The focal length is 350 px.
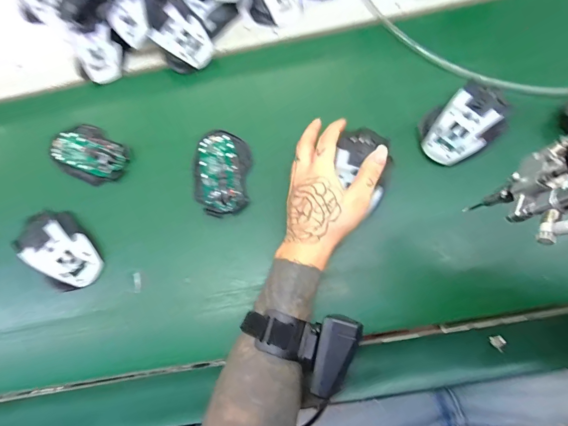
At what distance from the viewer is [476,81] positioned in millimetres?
458

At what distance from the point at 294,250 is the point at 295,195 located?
5.9 cm

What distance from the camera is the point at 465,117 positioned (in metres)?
0.415

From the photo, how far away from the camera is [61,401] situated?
1.203ft

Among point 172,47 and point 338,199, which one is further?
point 172,47

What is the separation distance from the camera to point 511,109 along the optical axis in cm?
44.1

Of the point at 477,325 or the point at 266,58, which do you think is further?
the point at 266,58

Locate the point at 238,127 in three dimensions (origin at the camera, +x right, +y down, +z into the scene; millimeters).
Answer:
(-93, -169, 679)

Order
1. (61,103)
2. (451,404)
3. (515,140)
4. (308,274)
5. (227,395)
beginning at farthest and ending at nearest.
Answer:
(61,103)
(451,404)
(515,140)
(308,274)
(227,395)

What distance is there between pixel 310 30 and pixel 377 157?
26.5cm

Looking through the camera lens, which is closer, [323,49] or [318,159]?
[318,159]

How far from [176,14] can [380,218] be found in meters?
0.374

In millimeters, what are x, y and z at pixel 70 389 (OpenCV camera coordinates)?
(-245, 203, 376)

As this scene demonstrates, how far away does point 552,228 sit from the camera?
0.225 metres

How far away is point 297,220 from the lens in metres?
0.350

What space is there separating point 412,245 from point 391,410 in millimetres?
244

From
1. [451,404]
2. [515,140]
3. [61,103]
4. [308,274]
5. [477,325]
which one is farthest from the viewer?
[61,103]

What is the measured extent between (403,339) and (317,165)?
0.658ft

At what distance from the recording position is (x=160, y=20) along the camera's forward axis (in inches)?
17.84

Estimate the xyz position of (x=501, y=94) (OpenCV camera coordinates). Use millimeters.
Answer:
(260, -143, 442)

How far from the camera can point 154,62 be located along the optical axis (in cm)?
48.7

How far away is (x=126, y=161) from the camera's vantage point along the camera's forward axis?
17.32 inches

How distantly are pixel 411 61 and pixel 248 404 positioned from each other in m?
0.482
